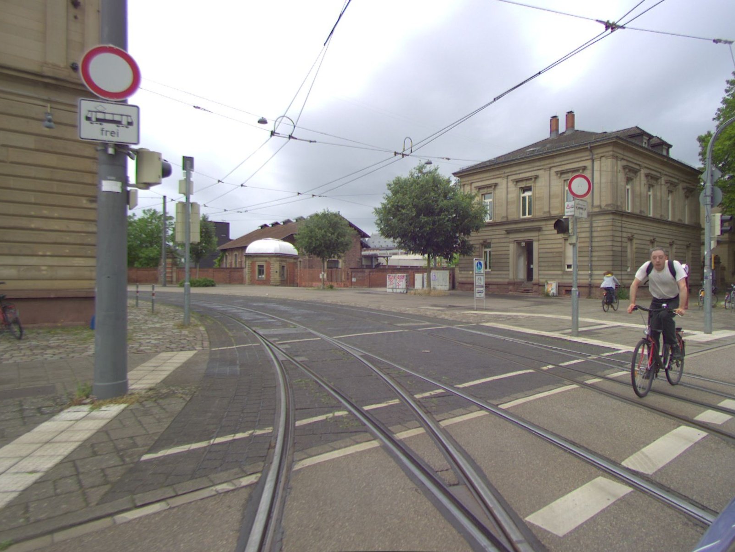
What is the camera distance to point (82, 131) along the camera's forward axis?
513 cm

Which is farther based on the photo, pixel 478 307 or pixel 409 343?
pixel 478 307

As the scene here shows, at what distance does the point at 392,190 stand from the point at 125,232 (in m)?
40.1

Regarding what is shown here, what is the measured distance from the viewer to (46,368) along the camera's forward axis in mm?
7361

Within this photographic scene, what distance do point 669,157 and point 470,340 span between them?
30022 millimetres

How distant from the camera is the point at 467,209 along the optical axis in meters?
30.3

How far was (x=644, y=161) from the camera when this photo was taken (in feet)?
99.0

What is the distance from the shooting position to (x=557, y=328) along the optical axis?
13.0m

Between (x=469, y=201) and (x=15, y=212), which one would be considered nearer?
(x=15, y=212)

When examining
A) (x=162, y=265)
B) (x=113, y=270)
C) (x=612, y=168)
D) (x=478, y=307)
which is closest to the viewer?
(x=478, y=307)

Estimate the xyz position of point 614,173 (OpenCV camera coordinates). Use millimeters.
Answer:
(15491, -6160, 27808)

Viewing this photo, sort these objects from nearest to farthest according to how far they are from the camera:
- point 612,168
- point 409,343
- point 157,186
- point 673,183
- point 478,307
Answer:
point 157,186 < point 409,343 < point 478,307 < point 612,168 < point 673,183

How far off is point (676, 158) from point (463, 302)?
20.6 m

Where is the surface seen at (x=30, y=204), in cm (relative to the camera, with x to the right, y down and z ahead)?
(-811, -165, 1134)

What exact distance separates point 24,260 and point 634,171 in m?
32.4

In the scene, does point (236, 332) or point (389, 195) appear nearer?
point (236, 332)

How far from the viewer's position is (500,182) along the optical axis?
34.8 m

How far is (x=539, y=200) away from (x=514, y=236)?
3078 millimetres

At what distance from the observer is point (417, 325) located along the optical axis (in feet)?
46.1

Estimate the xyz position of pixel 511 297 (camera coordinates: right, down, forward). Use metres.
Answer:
(9.92, 1.43, 30.81)

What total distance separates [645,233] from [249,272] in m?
38.2

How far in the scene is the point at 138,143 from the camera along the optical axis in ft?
17.5

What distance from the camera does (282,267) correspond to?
51.4m
